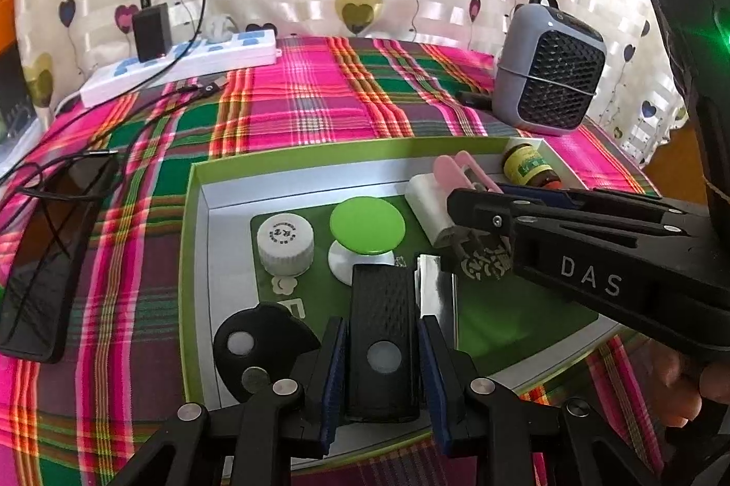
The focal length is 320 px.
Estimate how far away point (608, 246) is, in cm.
6.3
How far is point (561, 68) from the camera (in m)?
0.227
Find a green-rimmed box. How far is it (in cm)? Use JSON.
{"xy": [194, 222], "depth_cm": 13.5}
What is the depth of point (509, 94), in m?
0.254
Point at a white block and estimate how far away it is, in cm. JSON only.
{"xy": [429, 200], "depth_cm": 17.0}
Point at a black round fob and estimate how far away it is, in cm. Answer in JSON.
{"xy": [260, 348], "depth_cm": 10.4}
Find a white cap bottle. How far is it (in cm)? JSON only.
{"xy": [286, 240], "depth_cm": 14.0}
